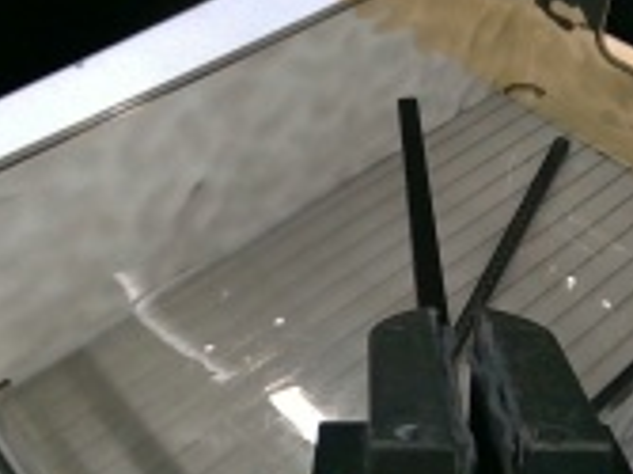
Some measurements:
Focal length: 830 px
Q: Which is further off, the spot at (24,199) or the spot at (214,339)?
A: the spot at (214,339)
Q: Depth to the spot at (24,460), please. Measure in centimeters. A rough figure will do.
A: 25 cm
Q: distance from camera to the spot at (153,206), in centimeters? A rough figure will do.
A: 27 cm
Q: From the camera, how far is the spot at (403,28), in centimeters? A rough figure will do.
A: 30 cm
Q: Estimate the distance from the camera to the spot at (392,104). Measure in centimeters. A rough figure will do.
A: 32 cm
